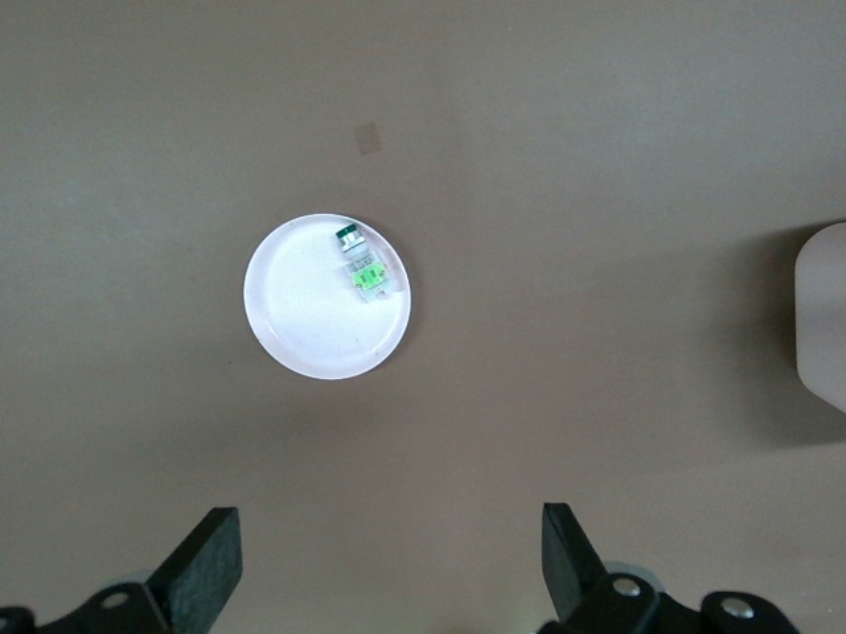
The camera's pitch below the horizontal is 79°.
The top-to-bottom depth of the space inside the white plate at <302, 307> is 0.013 meters.
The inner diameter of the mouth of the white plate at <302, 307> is 0.174 meters.
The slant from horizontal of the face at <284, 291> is 2°.
